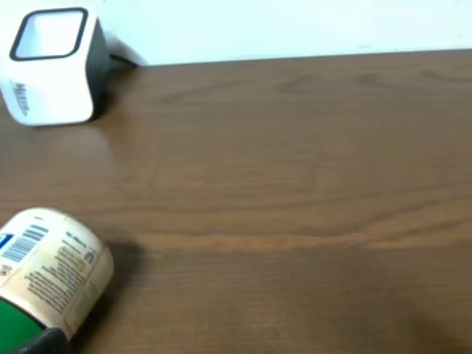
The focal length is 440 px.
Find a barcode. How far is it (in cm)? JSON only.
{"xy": [31, 236], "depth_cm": 22.2}
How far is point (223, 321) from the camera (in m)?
0.254
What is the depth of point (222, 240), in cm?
30.6
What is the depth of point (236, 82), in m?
0.505
